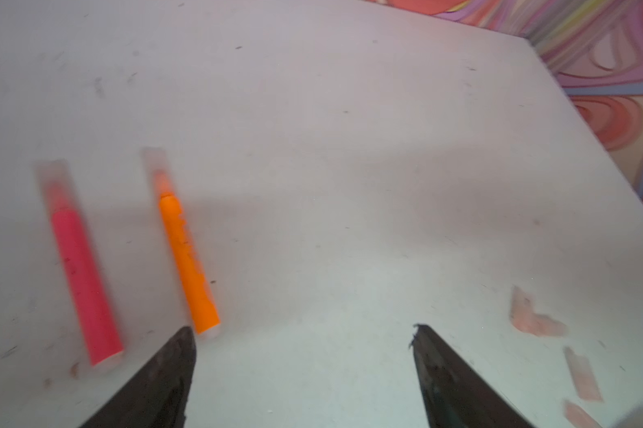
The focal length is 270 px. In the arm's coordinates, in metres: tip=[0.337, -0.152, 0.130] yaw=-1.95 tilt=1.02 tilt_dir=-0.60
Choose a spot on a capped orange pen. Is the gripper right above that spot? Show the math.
Capped orange pen: pixel (188, 265)
Going straight down, the gripper lands at: (245, 351)
Gap right in the image ~ -0.046 m
Gap up in the image ~ 0.050 m
Image right, in the arm's axes = (cos(yaw), sin(yaw)) = (cos(-1.95), sin(-1.95)) = (-0.370, -0.929)
Image up, in the arm's axes = (-sin(yaw), cos(yaw)) = (0.929, -0.370)
Move = gap right * image right + gap up * image up = -0.046 * (-0.370, -0.929) + 0.050 * (0.929, -0.370) = (0.063, 0.024) m
New position = tip + move = (0.337, -0.152) + (0.063, 0.024) = (0.400, -0.128) m
Length of the move = sqrt(0.063**2 + 0.024**2) = 0.067 m
Lined up (within 0.02 m)? 0.067 >= 0.02, so no
